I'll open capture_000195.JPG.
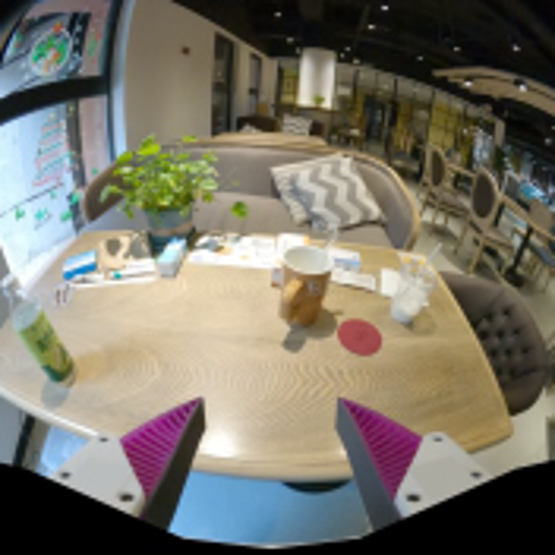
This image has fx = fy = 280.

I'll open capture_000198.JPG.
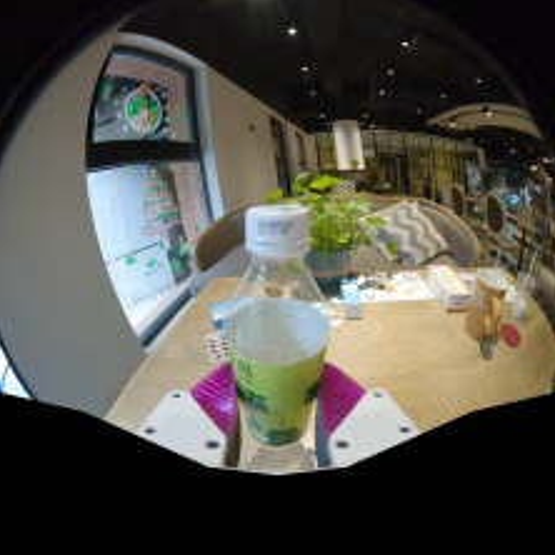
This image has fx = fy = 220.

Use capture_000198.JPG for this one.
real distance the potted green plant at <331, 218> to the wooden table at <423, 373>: 38.3 cm.
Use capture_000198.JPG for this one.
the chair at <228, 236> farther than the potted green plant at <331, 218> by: 107.6 cm.
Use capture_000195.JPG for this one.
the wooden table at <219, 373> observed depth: 41.3 cm.
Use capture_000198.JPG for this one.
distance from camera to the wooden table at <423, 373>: 27.7 cm.
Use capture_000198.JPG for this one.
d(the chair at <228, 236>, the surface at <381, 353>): 140.2 cm.
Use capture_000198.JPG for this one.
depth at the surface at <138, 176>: 97.4 cm.
